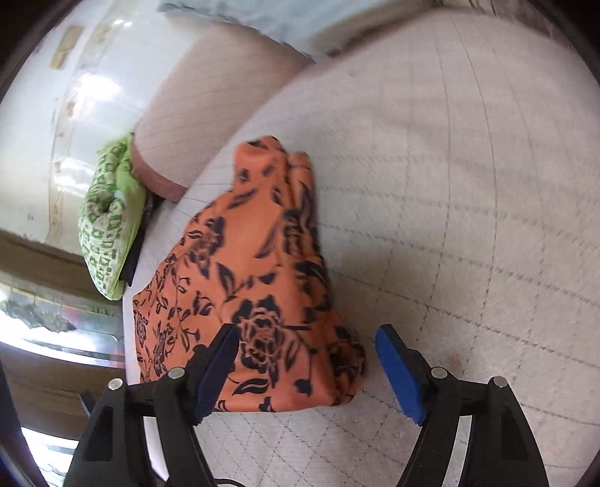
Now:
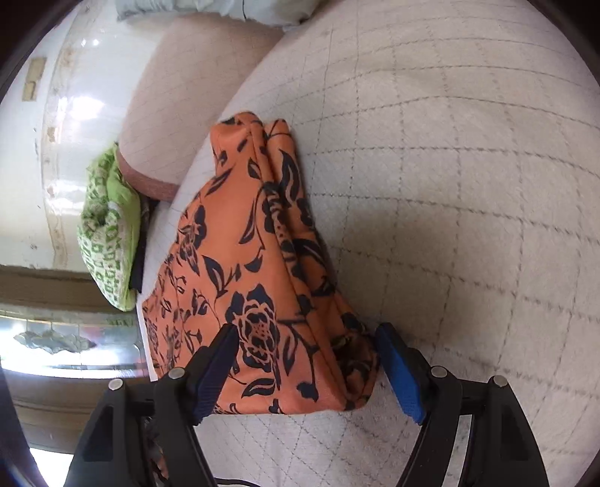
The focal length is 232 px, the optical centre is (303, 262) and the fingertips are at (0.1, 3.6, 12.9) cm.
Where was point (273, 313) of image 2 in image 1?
[280, 320]
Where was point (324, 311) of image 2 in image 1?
[323, 323]
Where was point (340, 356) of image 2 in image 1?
[332, 360]
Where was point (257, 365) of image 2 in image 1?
[253, 365]
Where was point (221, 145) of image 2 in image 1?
[244, 164]
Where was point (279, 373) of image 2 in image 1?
[278, 372]
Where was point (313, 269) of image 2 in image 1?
[317, 287]
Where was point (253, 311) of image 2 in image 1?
[260, 317]
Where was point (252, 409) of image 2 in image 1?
[242, 406]
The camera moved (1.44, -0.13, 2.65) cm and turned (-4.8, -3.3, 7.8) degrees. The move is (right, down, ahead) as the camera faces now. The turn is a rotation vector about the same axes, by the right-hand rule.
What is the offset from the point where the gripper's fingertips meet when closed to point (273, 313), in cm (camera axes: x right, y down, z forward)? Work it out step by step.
Same point in image 1: (280, 320)
Lens distortion: small
Corrected for the turn = (280, 320) rotated by (4.8, 3.3, -7.8) degrees = (300, 301)
Disparity in x = 300 - 273 = 27 px
Pixels from centre = 300 - 303 = -3 px
Depth = (focal length * move right - pixels from centre * move ahead) / disparity = (232 * 1.44 - (-3) * 2.65) / 27 = (334.08 - (-7.95)) / 27 = 342.03 / 27 = 12.7 cm
Right of the camera = (x - centre x) * depth / focal length = (273 - 303) * 12.7 / 232 = -1.6 cm
Down from the camera = (y - centre y) * depth / focal length = (313 - 262) * 12.7 / 232 = 2.8 cm
Offset = (right, down, depth) - fingertips = (-1.6, 2.8, 12.7) - (0.1, 3.6, 12.9) = (-1.7, -0.8, -0.2) cm
If I closed now, would that point be between the fingertips? yes
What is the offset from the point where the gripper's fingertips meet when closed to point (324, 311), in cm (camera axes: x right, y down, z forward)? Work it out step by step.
Same point in image 1: (323, 323)
Lens distortion: small
Corrected for the turn = (323, 323) rotated by (4.8, 3.3, -7.8) degrees = (343, 299)
Disparity in x = 343 - 324 = 19 px
Pixels from centre = 343 - 303 = 40 px
Depth = (focal length * move right - pixels from centre * move ahead) / disparity = (232 * 1.44 - 40 * 2.65) / 19 = (334.08 - 106) / 19 = 228.08 / 19 = 12.0 cm
Right of the camera = (x - centre x) * depth / focal length = (324 - 303) * 12.0 / 232 = 1.1 cm
Down from the camera = (y - centre y) * depth / focal length = (311 - 262) * 12.0 / 232 = 2.5 cm
Offset = (right, down, depth) - fingertips = (1.1, 2.5, 12.0) - (0.1, 3.6, 12.9) = (1.0, -1.1, -0.9) cm
If I closed now, would that point be between the fingertips? maybe
